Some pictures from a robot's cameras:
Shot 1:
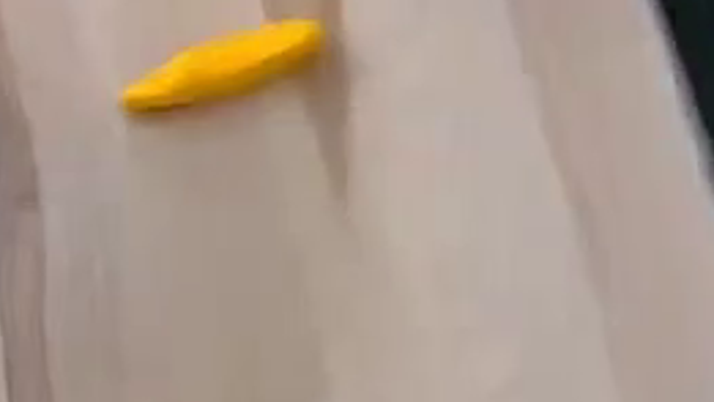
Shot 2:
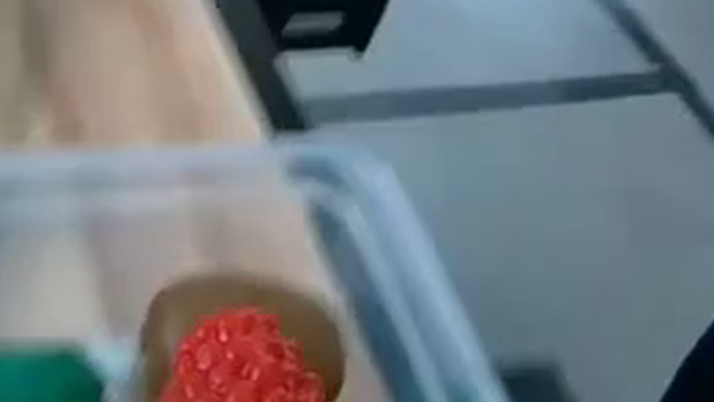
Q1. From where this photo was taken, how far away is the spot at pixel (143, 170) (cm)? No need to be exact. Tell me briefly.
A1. Approximately 27 cm.

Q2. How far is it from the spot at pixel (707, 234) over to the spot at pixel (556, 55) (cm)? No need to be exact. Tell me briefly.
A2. My estimate is 53 cm.

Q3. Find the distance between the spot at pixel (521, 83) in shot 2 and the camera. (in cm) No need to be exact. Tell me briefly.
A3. Depth: 206 cm.

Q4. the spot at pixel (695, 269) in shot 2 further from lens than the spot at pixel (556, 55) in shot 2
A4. nope

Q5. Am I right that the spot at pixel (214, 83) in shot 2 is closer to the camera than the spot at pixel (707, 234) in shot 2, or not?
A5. yep

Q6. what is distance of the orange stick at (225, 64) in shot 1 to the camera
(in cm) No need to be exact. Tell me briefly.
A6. 27 cm or so.

